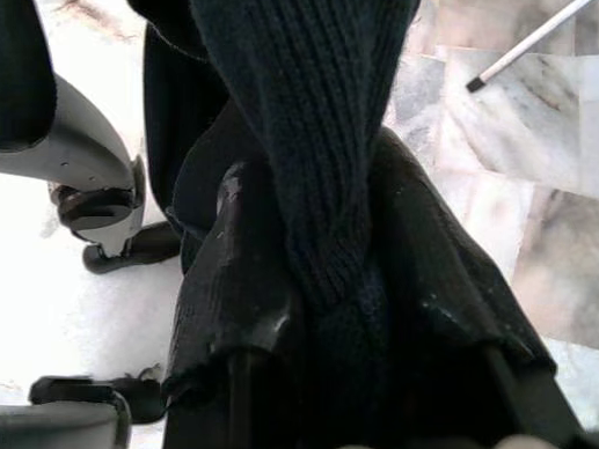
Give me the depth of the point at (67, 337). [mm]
724 mm
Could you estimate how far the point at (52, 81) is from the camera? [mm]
170 mm
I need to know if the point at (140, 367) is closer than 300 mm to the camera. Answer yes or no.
no
